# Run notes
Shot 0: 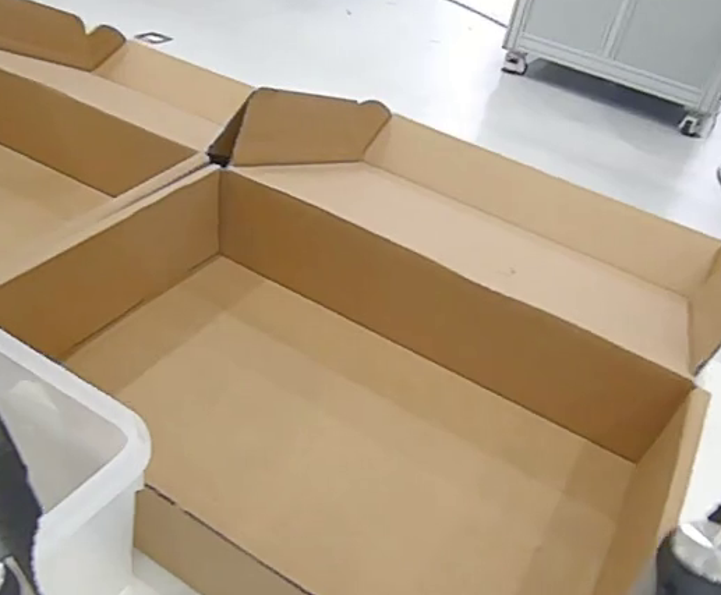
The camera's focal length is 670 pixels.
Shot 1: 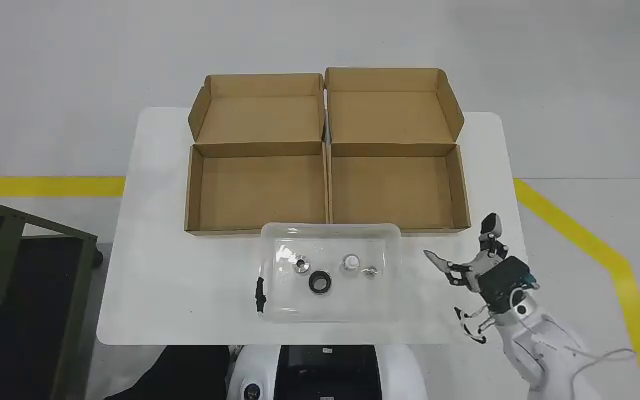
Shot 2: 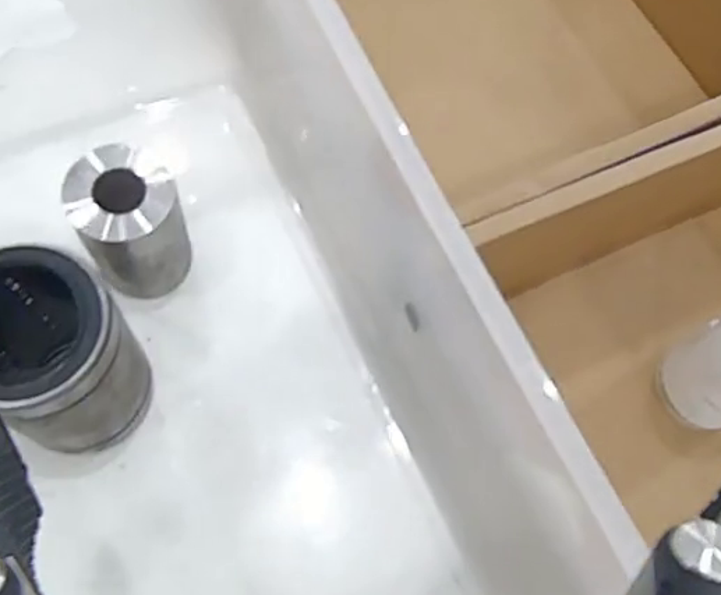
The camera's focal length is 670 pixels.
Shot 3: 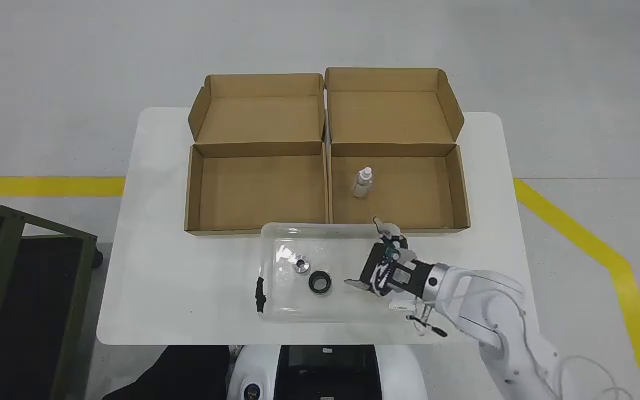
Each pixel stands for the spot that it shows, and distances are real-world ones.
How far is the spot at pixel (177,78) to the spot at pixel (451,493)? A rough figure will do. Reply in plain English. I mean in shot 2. About 0.2 metres apart.
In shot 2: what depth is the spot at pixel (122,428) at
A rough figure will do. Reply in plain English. About 0.2 metres from the camera.
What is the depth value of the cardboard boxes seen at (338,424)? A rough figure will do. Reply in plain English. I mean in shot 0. The depth is 0.4 metres.
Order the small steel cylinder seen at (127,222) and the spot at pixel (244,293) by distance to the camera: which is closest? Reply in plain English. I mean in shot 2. The small steel cylinder seen at (127,222) is the nearer one.
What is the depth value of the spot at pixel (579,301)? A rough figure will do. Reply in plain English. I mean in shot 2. The camera is 0.3 metres from the spot at pixel (579,301).
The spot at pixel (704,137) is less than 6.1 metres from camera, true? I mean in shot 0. yes
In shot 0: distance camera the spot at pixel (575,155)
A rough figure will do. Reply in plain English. That's 2.3 metres.
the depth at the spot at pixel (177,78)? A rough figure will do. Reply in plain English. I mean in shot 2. I'd estimate 0.3 metres.
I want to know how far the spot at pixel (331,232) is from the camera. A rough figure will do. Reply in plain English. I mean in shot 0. 0.4 metres.
